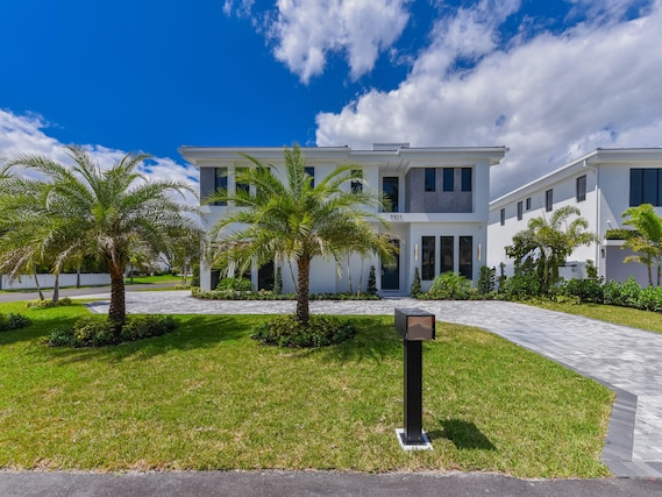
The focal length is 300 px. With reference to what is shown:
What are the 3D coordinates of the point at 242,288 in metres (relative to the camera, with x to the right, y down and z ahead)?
(-4.43, 1.98, 15.18)

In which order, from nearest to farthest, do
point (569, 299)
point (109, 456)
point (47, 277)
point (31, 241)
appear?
point (109, 456)
point (31, 241)
point (569, 299)
point (47, 277)

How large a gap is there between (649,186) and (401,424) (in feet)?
64.4

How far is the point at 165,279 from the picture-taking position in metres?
39.8

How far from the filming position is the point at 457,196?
15.9 meters

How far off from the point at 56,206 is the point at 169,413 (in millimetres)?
6145

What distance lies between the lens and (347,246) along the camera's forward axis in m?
7.68

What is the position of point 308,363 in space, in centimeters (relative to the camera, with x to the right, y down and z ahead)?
(-43, 228, 596)

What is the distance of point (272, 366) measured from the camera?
585cm

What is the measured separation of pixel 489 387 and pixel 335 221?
15.3 feet

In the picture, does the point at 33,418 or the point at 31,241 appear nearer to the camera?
the point at 33,418

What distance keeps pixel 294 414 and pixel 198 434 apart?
120cm

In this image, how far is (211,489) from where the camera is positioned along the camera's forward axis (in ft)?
9.23

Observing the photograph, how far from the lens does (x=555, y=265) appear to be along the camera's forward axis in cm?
1381

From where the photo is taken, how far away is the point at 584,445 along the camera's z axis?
11.2 ft

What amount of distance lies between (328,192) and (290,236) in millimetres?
1451

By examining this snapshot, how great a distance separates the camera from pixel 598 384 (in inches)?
198

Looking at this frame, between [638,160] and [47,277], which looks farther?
[47,277]

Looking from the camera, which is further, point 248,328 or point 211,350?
point 248,328

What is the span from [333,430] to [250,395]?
5.22ft

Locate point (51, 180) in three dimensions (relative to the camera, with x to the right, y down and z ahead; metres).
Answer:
(-6.75, -1.64, 7.36)

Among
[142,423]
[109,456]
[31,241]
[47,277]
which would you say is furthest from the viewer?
[47,277]

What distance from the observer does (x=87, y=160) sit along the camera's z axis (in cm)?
766
